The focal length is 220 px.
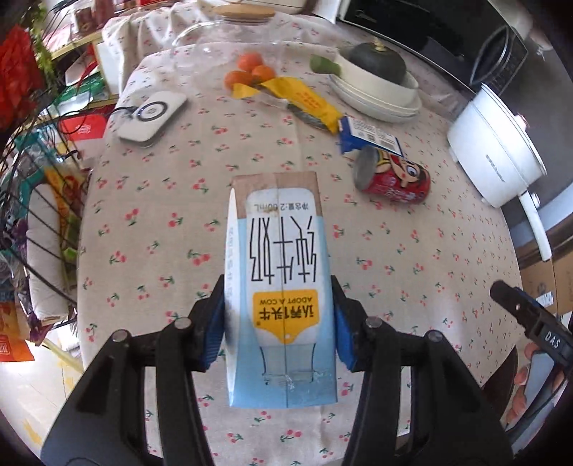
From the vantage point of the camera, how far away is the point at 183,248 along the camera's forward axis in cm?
17.3

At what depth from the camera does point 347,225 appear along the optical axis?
213 millimetres

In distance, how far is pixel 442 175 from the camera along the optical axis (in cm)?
28.6

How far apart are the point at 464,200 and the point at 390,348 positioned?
14.44 inches

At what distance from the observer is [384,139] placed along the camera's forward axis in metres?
0.252

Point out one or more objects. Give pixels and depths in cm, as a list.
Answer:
- squash [376, 63]: 24.1 cm
- tabletop [172, 201]: 18.7 cm

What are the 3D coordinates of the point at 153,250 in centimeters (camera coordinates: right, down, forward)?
(-10.5, 2.1, 16.6)

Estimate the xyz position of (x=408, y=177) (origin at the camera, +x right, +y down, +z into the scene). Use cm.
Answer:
(13.8, -5.1, 20.0)

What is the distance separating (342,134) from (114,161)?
27.3cm

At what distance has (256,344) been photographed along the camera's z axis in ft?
0.275

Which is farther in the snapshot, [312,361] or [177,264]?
[177,264]

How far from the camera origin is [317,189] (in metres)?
0.111

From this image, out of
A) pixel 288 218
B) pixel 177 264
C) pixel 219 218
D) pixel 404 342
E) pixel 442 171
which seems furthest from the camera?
pixel 442 171

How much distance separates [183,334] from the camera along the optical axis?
0.069 meters

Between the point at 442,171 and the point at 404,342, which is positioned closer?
the point at 404,342

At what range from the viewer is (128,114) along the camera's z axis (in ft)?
0.714

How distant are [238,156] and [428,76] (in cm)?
47.6

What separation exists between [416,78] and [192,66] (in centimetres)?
46.3
